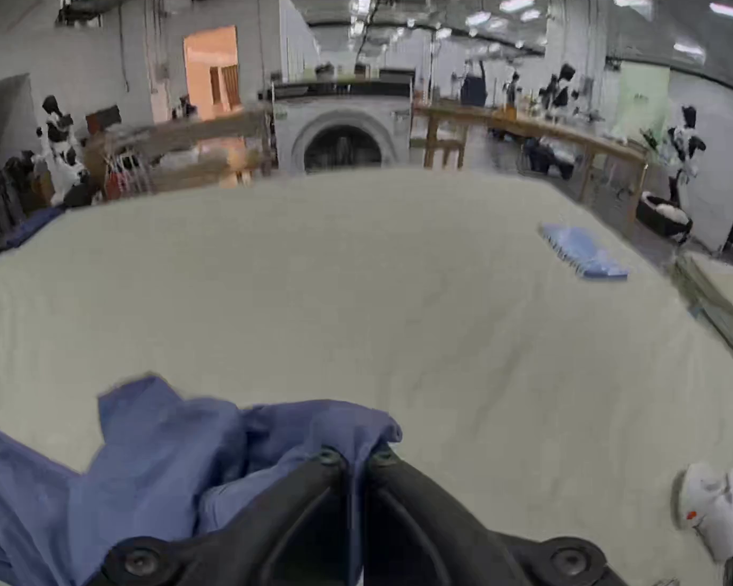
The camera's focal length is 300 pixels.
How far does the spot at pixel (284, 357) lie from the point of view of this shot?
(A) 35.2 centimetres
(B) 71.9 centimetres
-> (A)
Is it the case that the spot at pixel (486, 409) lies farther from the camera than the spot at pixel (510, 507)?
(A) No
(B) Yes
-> (B)
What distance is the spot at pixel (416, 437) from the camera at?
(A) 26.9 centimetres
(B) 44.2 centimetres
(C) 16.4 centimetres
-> (A)
